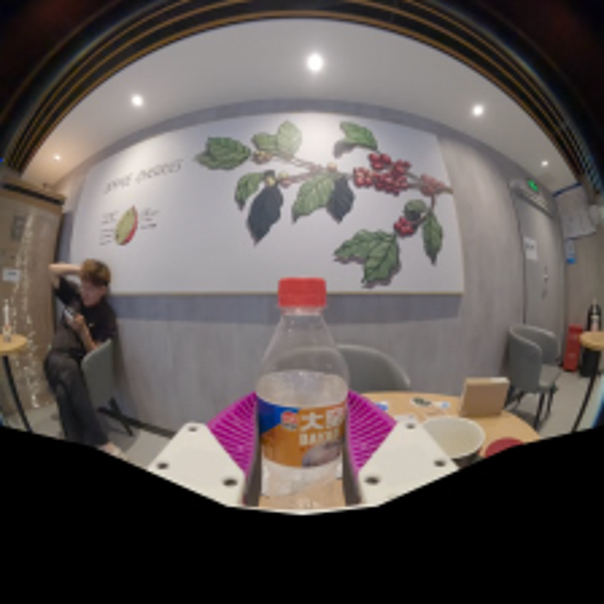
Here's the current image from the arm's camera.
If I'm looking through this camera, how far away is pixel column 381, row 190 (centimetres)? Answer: 123.1 cm
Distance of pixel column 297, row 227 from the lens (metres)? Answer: 1.228 m
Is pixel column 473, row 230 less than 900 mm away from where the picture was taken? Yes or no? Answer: No
